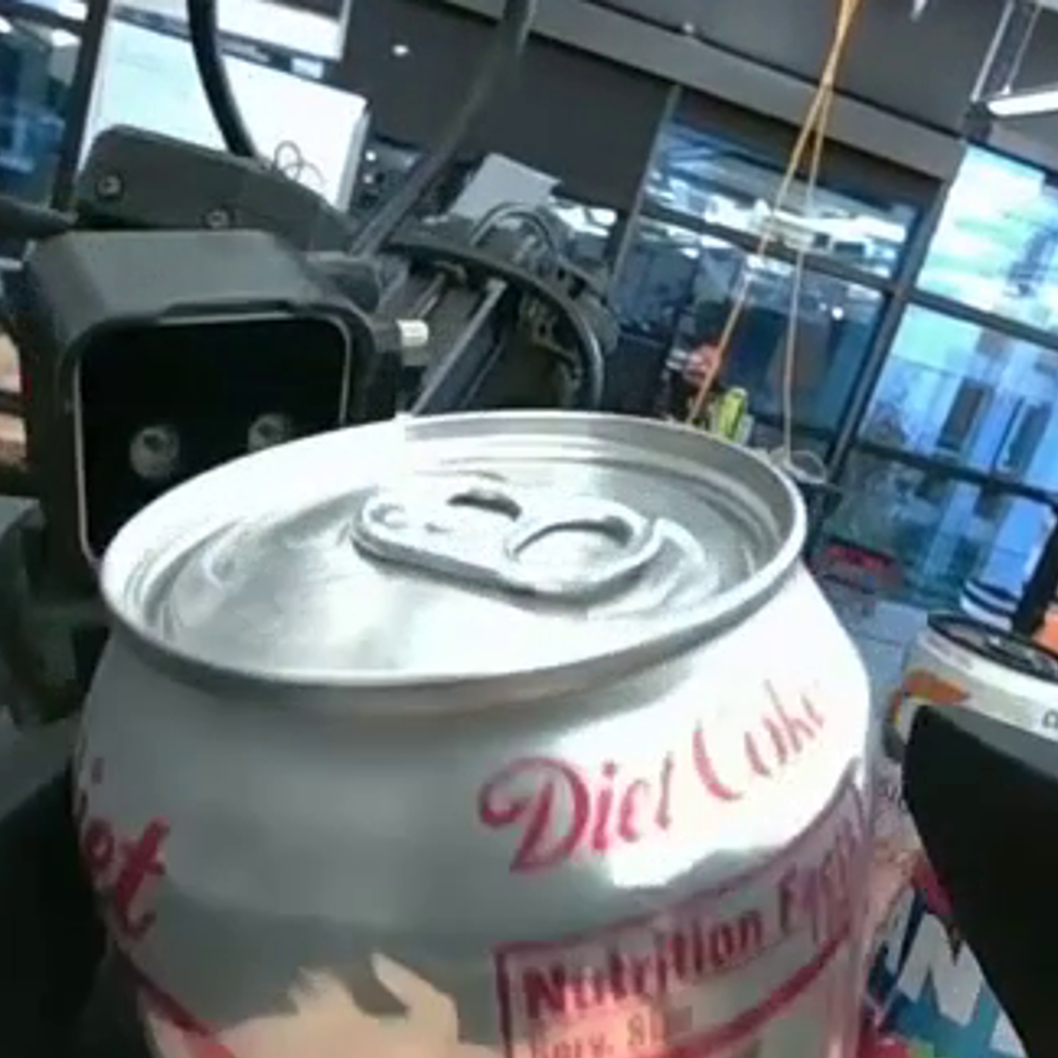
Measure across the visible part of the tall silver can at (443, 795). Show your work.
Actual size ≈ 5.8 cm
Edge pixels: (76, 795), (860, 795)
Size in pixels = 860 − 76 = 784 px
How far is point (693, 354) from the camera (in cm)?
402.4
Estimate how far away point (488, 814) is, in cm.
6.6
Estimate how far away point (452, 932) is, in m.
0.065
